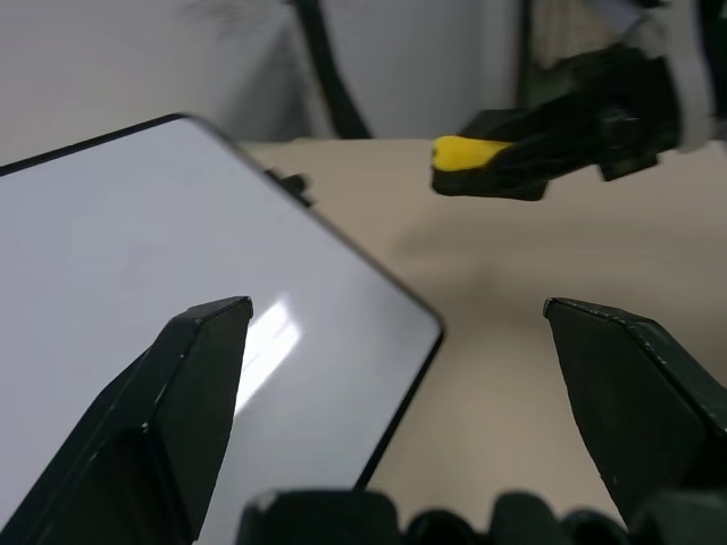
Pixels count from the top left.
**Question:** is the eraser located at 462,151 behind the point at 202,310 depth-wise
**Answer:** yep

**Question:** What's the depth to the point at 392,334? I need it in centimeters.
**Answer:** 23.9

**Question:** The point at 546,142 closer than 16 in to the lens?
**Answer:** yep

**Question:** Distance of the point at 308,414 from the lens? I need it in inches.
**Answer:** 7.5

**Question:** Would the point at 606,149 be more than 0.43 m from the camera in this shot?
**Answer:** nope

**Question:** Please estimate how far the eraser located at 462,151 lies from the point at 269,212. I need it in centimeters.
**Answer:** 11.1

